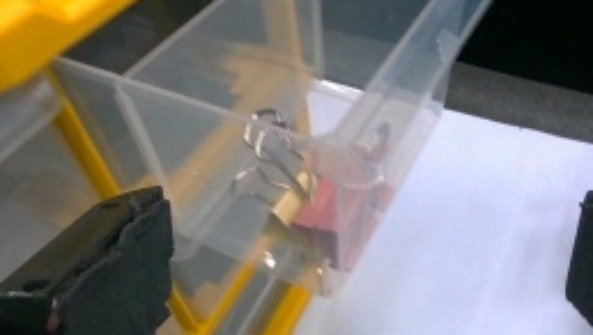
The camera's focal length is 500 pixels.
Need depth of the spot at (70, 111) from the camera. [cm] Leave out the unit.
16.4
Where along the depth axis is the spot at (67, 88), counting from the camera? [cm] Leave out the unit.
15.6
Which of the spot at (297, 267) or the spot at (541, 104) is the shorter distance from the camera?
spot at (297, 267)
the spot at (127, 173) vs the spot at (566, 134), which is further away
spot at (566, 134)
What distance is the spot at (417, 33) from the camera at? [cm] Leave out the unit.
14.4
